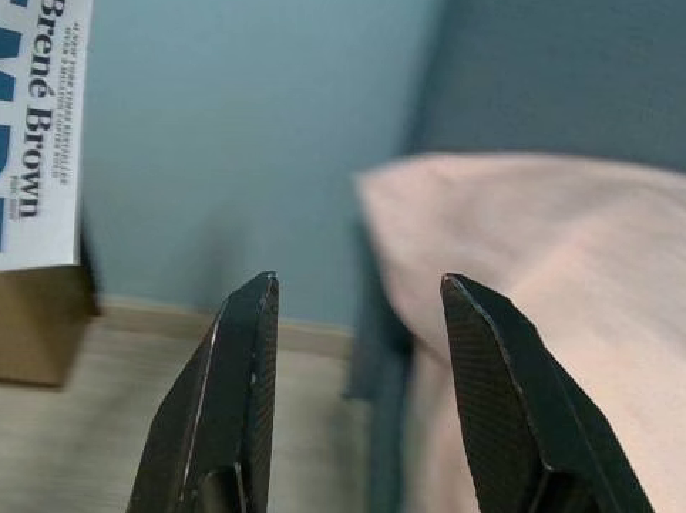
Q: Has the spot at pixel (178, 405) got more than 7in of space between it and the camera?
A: no
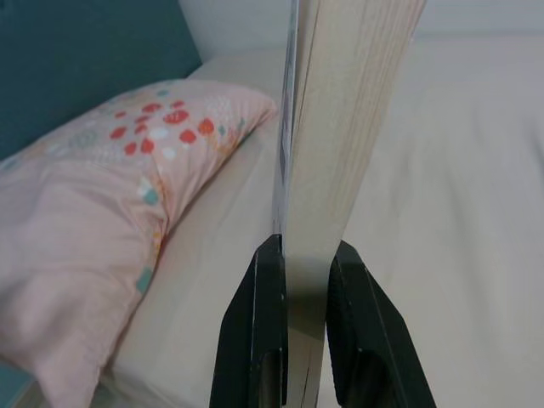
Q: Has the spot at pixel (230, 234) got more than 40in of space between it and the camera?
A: no
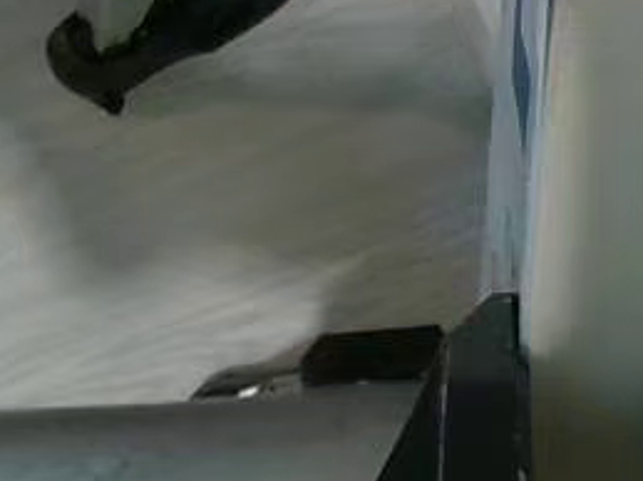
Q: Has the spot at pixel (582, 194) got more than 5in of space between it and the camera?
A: no
